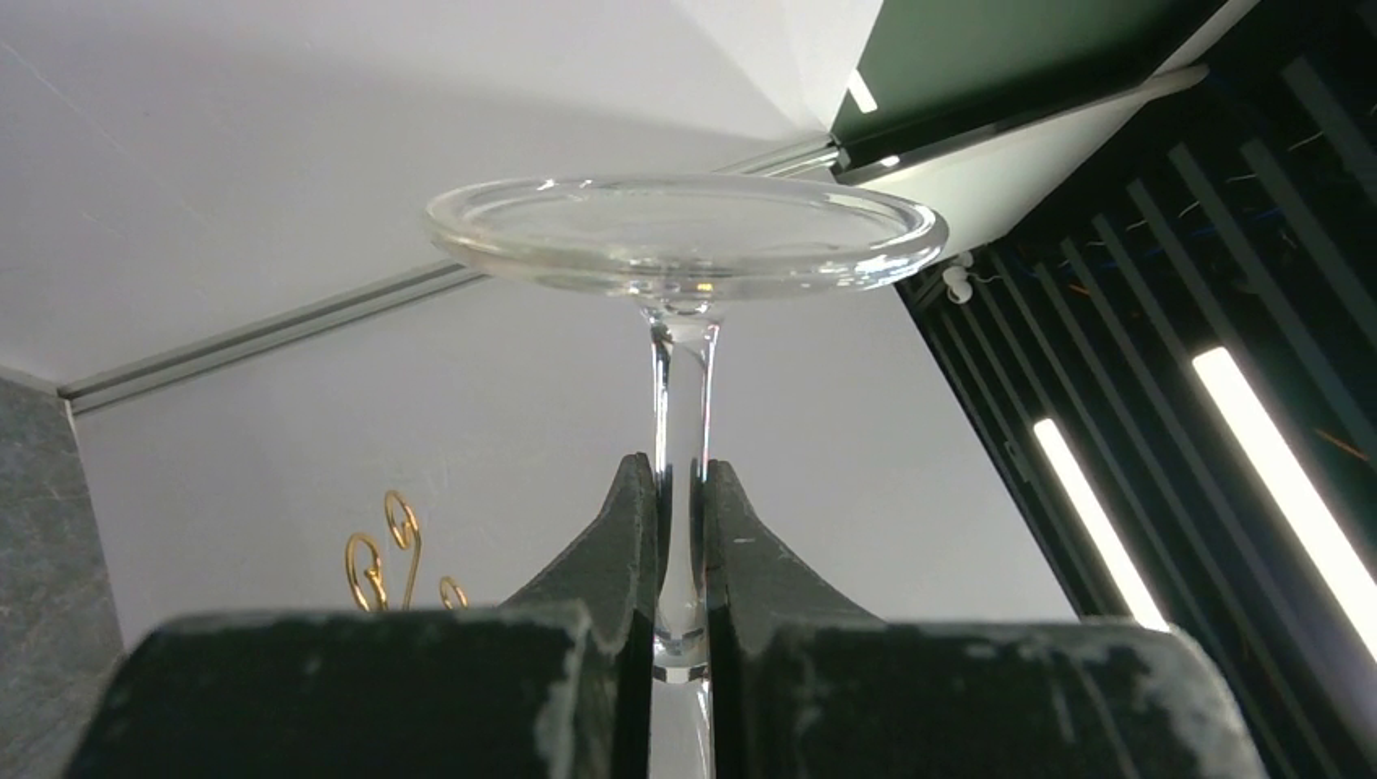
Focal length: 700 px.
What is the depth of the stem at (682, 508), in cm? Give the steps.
Actual span ≈ 6.5 cm
Edges: (682, 314), (682, 680)
Span in pixels = 680 - 314 = 366 px
Distance from the camera = focal length × actual span / span in pixels = 700 × 6.5 / 366 = 12.4 cm
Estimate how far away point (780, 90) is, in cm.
82.0
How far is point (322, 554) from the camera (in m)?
0.75
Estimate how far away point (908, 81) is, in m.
1.52
